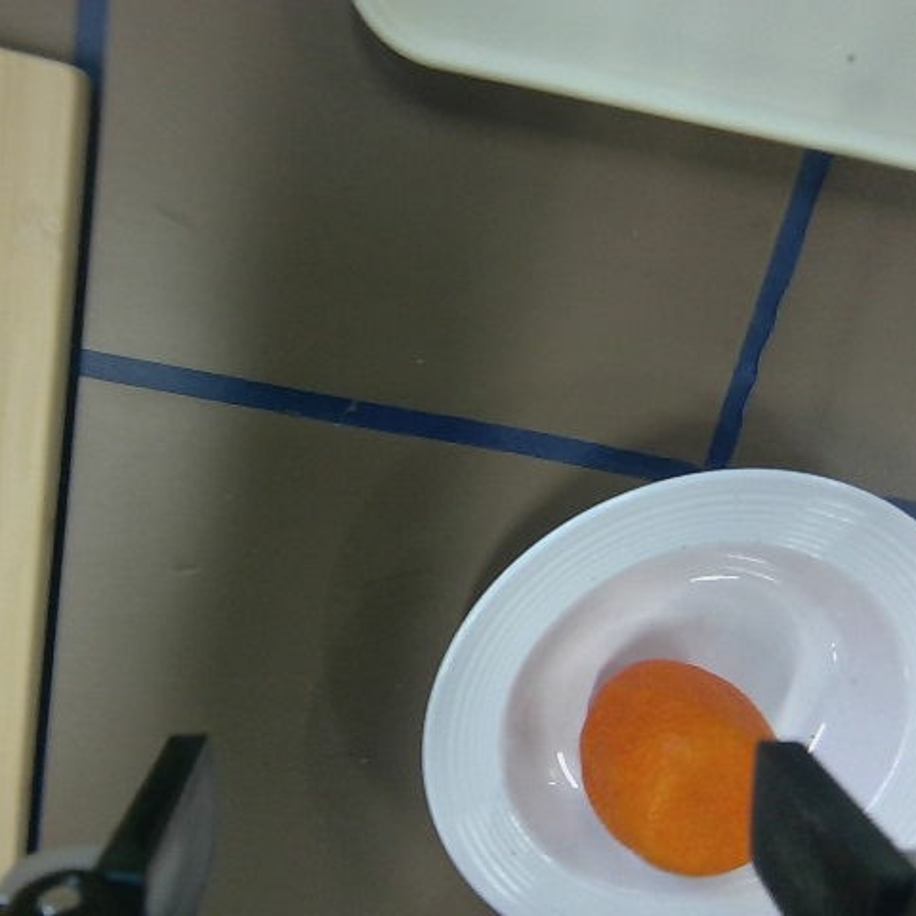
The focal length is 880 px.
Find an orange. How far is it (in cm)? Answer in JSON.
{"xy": [672, 733], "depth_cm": 33.6}
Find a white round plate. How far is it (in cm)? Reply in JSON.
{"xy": [791, 582], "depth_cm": 36.7}
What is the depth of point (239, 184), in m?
0.324
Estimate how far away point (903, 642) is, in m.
0.371
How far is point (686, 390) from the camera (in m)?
0.355
